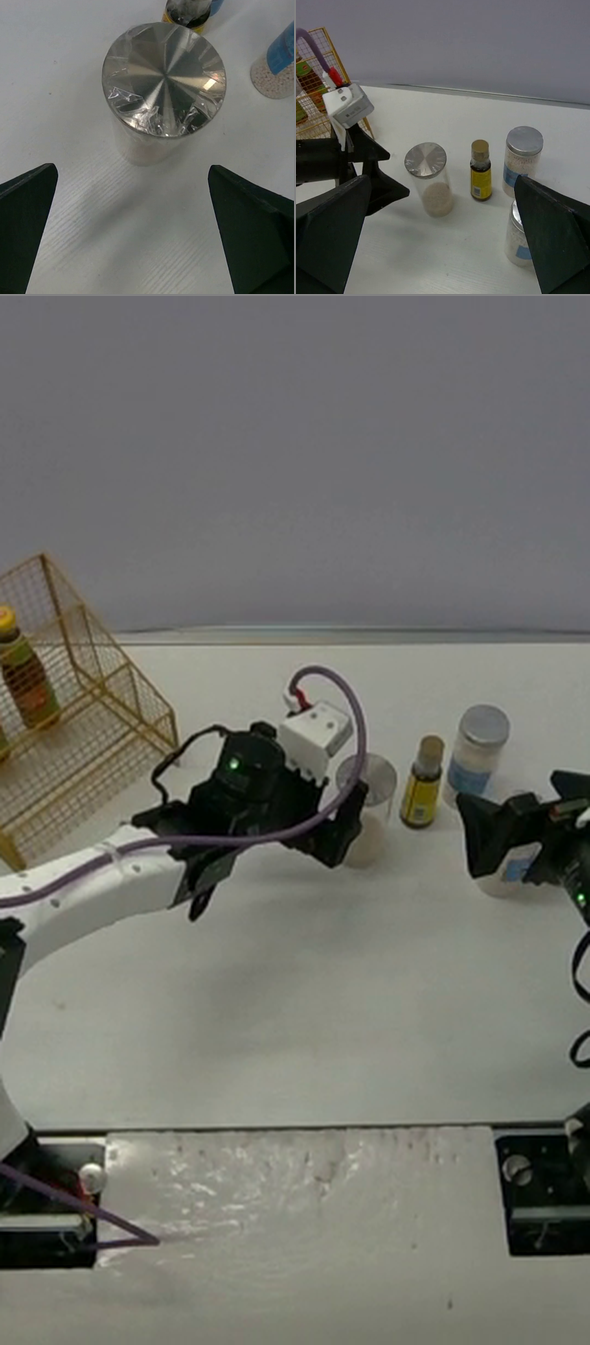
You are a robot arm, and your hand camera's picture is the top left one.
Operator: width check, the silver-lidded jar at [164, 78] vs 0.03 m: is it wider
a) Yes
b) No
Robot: a
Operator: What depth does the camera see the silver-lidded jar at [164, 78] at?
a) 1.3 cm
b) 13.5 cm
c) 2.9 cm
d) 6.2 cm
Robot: b
